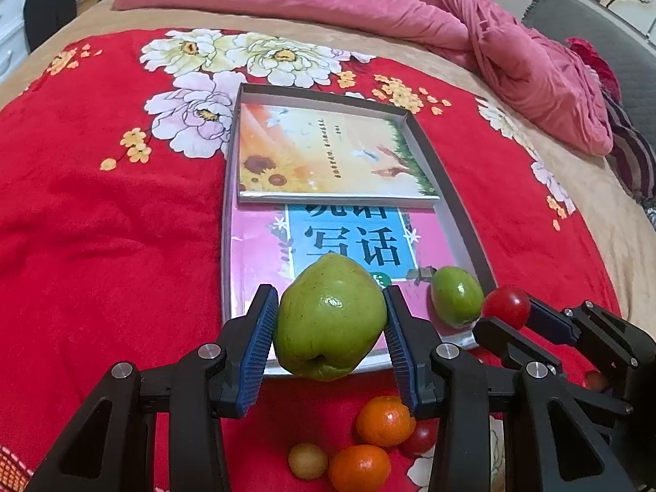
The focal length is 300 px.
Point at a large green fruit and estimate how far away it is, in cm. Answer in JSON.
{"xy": [330, 316], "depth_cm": 9.2}
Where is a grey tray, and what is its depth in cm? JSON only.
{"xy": [457, 218], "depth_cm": 30.0}
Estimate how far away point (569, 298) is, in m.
0.294
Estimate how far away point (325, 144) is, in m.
0.322
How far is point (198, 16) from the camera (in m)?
0.494
